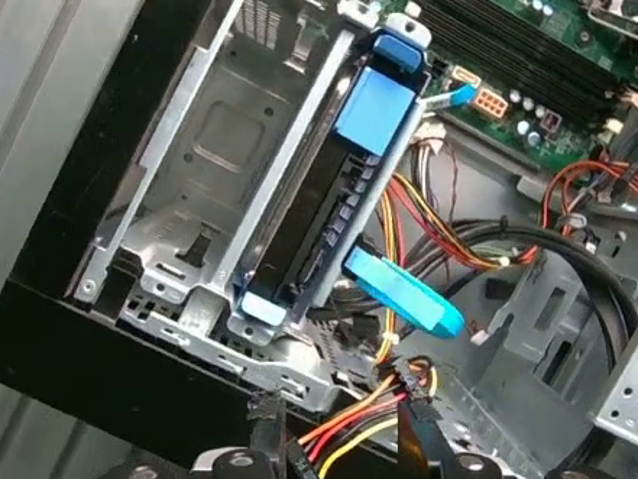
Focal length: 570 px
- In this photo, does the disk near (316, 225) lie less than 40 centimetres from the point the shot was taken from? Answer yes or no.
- Yes.
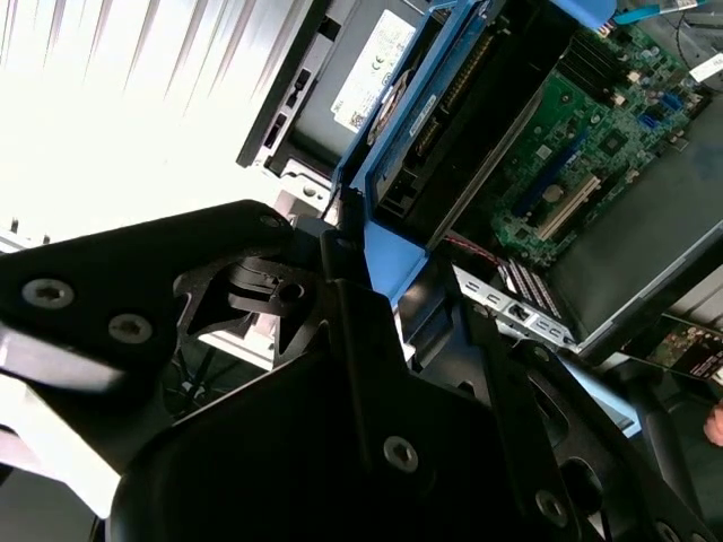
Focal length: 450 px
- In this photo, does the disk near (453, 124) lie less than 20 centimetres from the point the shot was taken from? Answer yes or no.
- Yes.
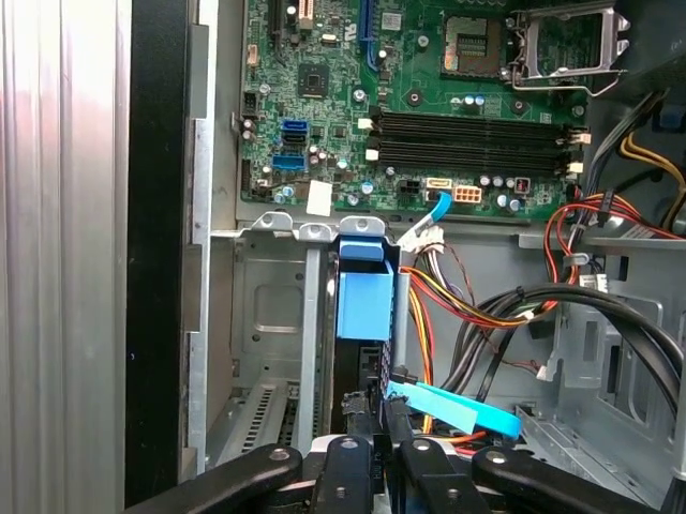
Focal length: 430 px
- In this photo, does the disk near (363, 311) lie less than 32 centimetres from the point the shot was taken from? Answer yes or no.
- Yes.
